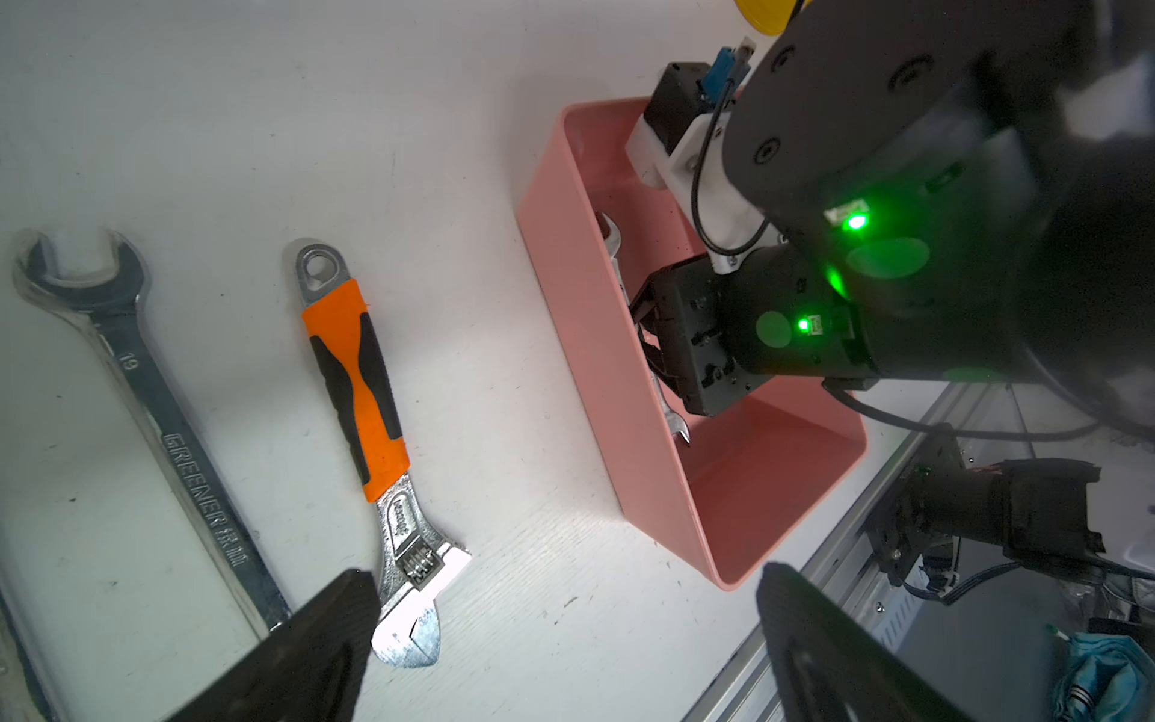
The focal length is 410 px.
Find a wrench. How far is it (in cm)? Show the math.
Pixel: (423, 560)
Endpoints: (352, 279), (434, 662)
Size in the image = sqrt((434 - 352)^2 + (662 - 279)^2) = 392 px
Real size: about 18.4 cm
Distance = focal length * real size / size in the image = 410 * 18.4 / 392 = 19.2 cm
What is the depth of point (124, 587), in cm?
16.3
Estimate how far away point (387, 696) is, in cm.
19.9
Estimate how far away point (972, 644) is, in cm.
45.6
